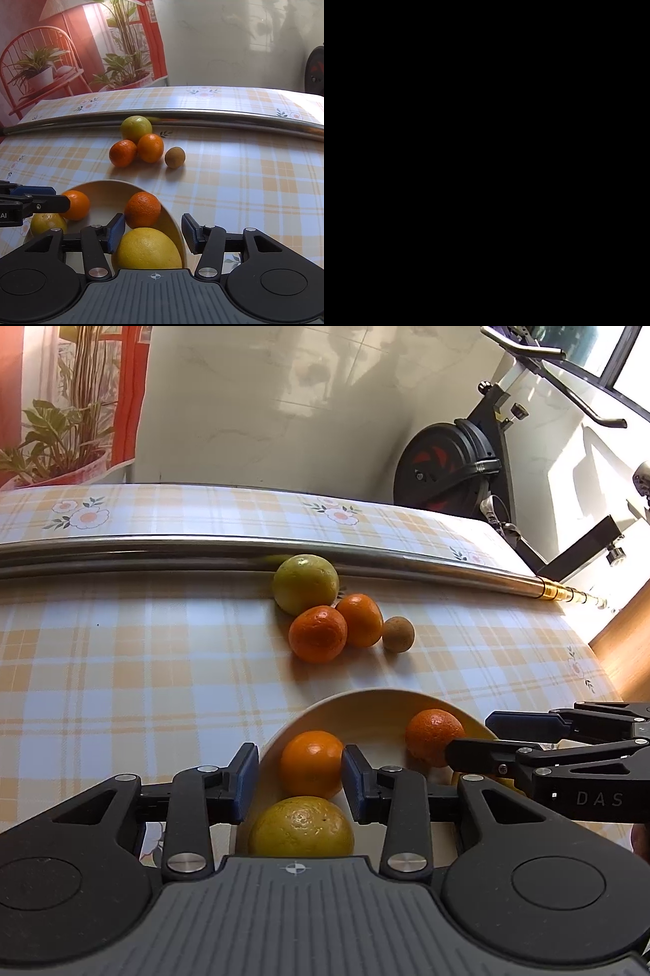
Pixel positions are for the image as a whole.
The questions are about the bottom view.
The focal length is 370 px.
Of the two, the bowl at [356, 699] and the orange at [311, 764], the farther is the bowl.
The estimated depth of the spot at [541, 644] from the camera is 37 centimetres.
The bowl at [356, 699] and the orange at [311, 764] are 5 centimetres apart.
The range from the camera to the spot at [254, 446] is 119 centimetres.
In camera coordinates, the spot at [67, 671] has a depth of 18 centimetres.
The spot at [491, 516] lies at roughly 76 centimetres from the camera.
